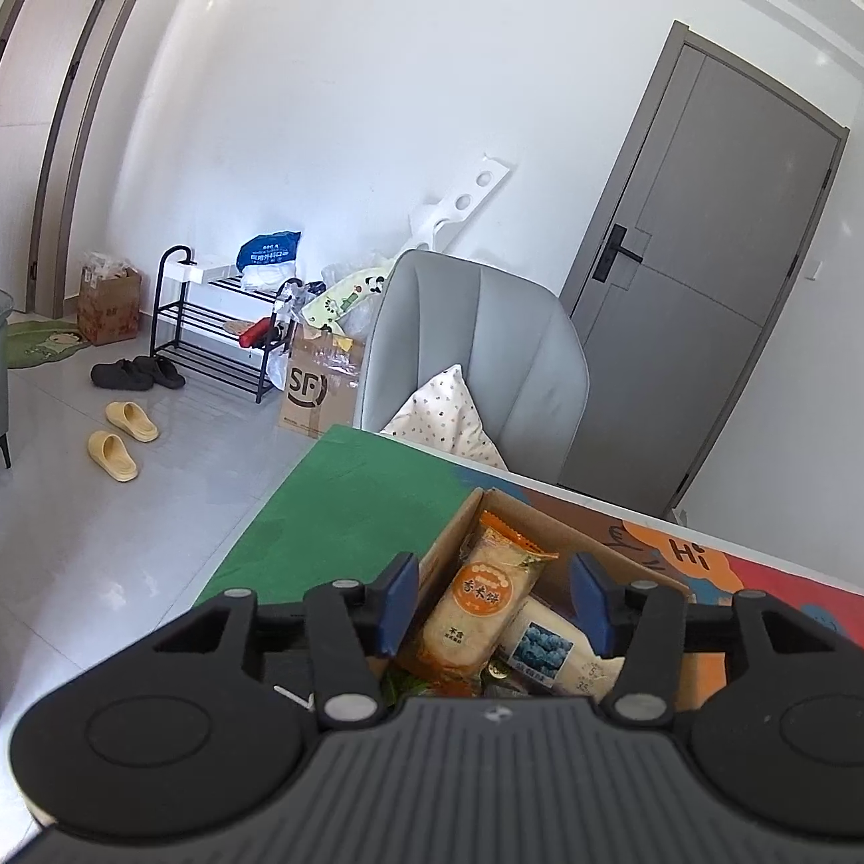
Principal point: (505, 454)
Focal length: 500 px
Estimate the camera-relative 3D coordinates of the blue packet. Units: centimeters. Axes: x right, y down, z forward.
(-82.5, -71.6, 155.5)
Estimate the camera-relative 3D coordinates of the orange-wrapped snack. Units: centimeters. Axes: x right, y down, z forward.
(0.4, 6.1, 24.7)
